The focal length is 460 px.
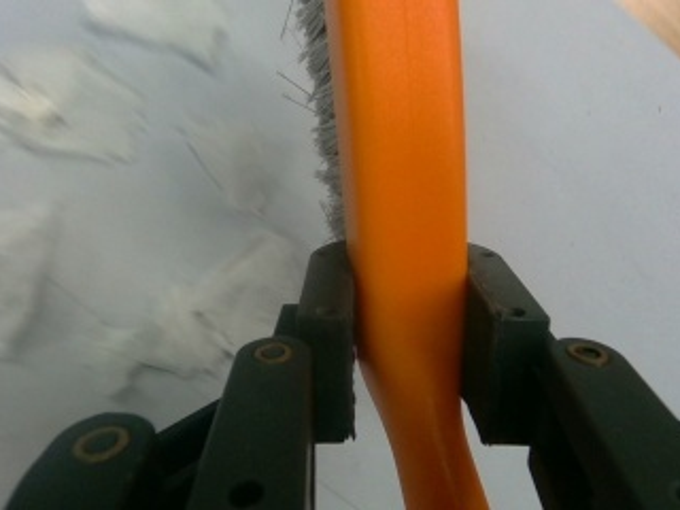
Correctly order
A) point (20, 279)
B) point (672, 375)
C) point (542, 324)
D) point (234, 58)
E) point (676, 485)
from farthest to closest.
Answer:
point (672, 375), point (234, 58), point (20, 279), point (542, 324), point (676, 485)

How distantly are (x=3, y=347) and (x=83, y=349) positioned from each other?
0.087 ft

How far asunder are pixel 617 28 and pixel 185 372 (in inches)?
11.40

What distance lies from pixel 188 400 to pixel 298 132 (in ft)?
0.395

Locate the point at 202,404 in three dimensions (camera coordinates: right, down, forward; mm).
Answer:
(-53, 59, 182)

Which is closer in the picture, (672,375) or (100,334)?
(100,334)

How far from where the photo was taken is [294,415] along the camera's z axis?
0.058 metres

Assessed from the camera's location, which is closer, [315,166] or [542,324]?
[542,324]

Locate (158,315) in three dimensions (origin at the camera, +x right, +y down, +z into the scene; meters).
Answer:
(-0.071, 0.024, 0.183)

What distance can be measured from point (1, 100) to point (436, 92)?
17.9cm

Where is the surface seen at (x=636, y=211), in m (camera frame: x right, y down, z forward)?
(0.160, -0.023, 0.240)

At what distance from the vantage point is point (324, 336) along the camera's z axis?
2.99 inches

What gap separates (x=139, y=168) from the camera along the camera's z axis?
0.621ft

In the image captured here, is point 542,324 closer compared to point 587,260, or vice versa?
point 542,324

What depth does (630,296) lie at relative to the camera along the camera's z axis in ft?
0.761

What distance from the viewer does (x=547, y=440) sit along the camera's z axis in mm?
71

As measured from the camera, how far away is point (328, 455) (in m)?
0.190

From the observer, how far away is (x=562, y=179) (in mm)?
233

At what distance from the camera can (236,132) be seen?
7.85 inches

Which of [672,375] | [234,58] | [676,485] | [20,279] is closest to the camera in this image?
[676,485]

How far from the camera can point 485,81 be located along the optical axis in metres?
0.230

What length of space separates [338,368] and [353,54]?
0.175 ft

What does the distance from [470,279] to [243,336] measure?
0.123 meters
